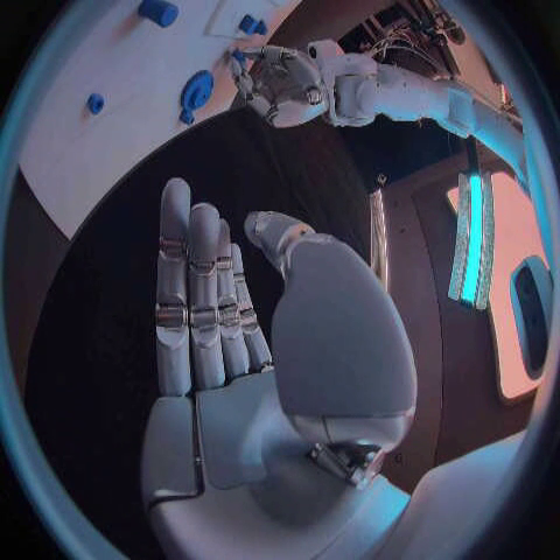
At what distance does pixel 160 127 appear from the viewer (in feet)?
0.518

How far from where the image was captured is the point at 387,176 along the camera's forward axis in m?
2.135

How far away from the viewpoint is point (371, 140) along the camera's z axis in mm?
1880

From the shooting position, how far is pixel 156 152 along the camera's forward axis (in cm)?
19.1

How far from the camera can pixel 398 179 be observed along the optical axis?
2.052m

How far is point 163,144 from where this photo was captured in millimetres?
194

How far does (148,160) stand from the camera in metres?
0.187

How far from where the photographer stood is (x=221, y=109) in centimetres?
26.7
